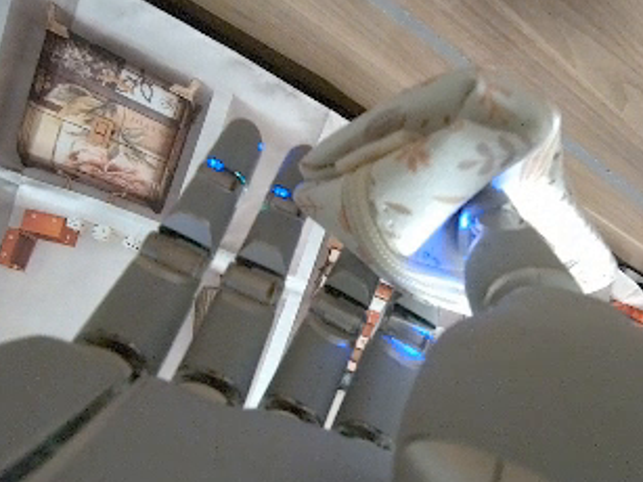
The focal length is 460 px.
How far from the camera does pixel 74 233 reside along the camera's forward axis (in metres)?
0.492

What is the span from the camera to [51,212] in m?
0.479

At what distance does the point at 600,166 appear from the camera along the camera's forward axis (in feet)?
1.409

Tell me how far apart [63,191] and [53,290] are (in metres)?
0.092

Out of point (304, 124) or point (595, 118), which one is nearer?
point (595, 118)

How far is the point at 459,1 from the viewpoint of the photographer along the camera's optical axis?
0.966 ft

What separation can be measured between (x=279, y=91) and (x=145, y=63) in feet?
0.424

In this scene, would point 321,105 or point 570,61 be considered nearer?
point 570,61

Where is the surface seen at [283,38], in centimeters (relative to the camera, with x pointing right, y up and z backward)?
(-3.3, 17.7, -47.7)

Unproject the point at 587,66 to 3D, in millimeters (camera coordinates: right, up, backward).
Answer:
(170, 102, -293)

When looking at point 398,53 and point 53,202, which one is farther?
point 53,202

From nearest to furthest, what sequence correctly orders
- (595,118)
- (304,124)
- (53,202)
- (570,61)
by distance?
(570,61), (595,118), (53,202), (304,124)

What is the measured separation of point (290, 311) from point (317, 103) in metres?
0.223

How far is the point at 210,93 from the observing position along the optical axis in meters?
0.508

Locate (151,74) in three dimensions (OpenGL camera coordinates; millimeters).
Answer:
(-161, 146, -489)

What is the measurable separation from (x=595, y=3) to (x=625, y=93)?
88 millimetres

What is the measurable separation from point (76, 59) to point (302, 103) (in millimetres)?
211

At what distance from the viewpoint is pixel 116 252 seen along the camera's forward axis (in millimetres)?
509

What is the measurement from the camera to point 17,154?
18.12 inches

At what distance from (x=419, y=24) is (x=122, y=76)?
0.293 m

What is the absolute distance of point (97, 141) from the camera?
1.596 feet

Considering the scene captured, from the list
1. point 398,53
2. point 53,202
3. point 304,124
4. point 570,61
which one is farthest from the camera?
point 304,124

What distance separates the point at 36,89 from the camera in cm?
45.9
